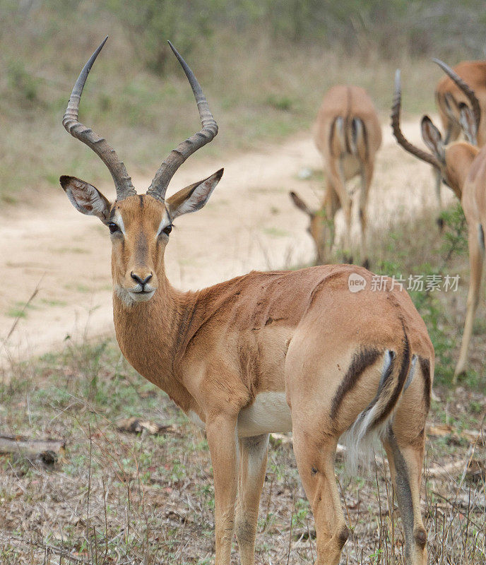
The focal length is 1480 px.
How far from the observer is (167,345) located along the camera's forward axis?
736cm

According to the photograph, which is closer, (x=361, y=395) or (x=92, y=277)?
(x=361, y=395)

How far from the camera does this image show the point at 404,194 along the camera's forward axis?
21844 millimetres

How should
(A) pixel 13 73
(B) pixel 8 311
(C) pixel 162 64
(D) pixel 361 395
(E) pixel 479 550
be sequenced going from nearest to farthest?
(D) pixel 361 395, (E) pixel 479 550, (B) pixel 8 311, (A) pixel 13 73, (C) pixel 162 64

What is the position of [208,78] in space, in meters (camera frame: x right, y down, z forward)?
(-0.74, -4.40, 32.03)

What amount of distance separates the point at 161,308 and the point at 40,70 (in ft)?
67.0

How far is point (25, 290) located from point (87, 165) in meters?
6.35

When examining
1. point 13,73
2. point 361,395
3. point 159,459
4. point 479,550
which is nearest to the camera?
point 361,395

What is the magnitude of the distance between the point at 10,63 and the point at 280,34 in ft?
59.9

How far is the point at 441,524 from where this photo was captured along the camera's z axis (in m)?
7.25

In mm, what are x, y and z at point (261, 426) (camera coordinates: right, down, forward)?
(83, 662, 6840)

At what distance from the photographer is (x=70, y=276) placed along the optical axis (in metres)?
15.8

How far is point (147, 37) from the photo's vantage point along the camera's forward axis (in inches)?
1217

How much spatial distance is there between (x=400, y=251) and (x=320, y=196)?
6597mm

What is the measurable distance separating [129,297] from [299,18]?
36.9 metres

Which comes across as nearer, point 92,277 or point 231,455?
point 231,455

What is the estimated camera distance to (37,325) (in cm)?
1355

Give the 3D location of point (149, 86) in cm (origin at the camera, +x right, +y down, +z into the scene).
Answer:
(-187, -391, 2959)

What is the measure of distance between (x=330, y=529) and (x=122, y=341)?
218 centimetres

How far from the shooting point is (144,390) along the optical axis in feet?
37.9

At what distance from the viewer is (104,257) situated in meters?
17.1

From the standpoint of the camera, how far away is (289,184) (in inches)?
957

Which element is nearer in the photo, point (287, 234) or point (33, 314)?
point (33, 314)
